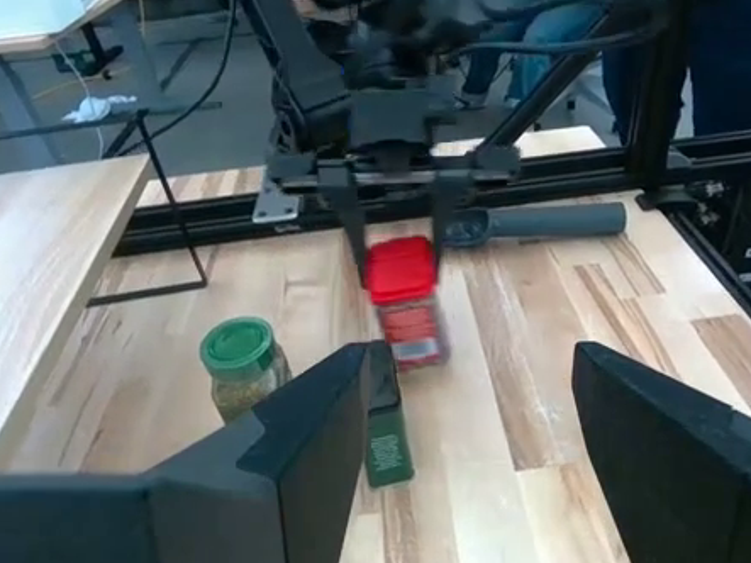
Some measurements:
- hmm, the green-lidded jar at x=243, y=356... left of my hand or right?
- Aligning the TCP with the green-lidded jar at x=243, y=356 requires a shift to the left.
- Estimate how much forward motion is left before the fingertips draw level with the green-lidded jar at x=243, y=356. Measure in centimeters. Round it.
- Looking down the gripper's axis, the fingertips are behind the green-lidded jar at x=243, y=356 by 20 cm.
